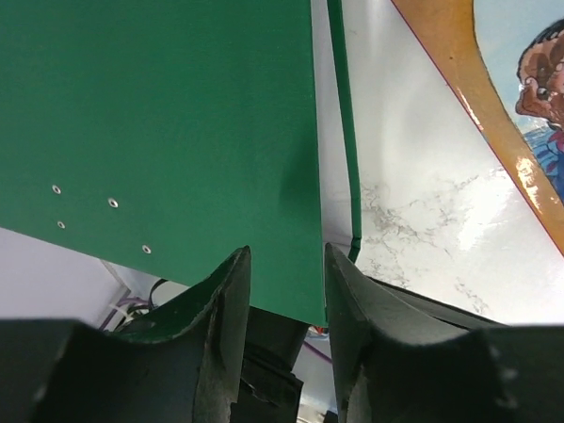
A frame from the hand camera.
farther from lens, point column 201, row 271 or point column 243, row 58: point column 201, row 271
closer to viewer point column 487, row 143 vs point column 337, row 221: point column 487, row 143
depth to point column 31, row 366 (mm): 33
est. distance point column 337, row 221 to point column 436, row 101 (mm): 114
